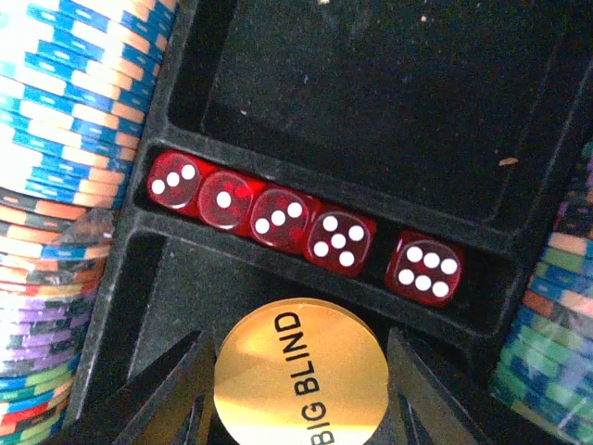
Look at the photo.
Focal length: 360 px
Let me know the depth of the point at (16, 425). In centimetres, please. 9.5
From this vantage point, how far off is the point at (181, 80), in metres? 0.099
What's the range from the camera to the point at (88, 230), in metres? 0.090
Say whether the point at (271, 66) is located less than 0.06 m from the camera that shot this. no
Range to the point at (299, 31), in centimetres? 10.7
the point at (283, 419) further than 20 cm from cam no
